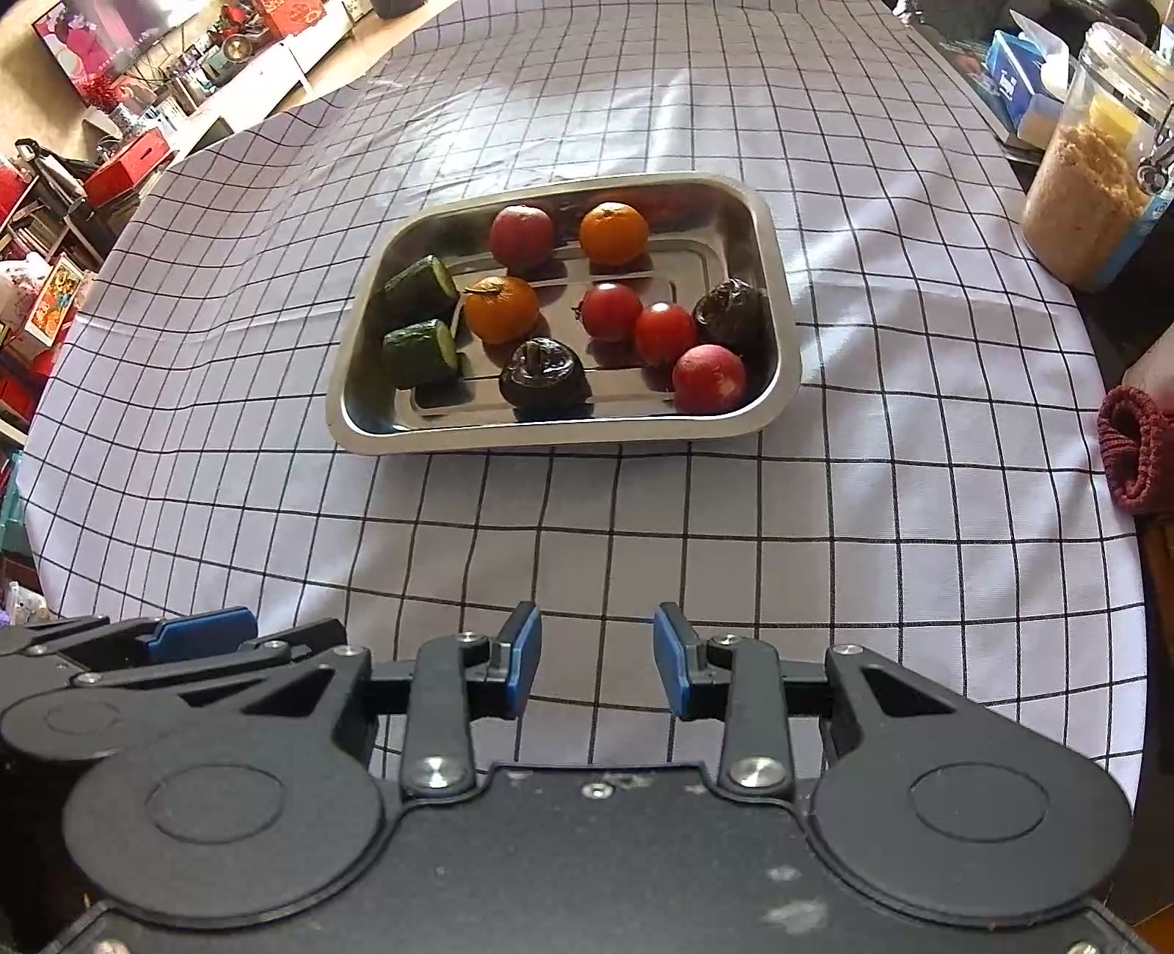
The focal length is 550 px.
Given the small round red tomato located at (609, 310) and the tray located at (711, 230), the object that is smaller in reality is the small round red tomato.
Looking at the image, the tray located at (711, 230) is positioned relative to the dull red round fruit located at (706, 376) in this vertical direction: up.
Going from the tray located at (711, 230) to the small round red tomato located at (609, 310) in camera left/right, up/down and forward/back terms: 66 mm left, 68 mm down and 31 mm back.
